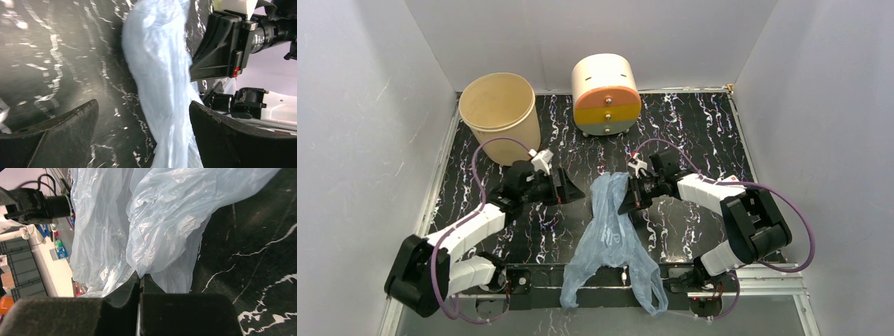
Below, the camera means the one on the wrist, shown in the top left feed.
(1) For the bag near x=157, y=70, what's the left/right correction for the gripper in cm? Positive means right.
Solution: +1.8
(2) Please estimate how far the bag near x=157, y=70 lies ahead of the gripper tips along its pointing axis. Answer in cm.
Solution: 5.8
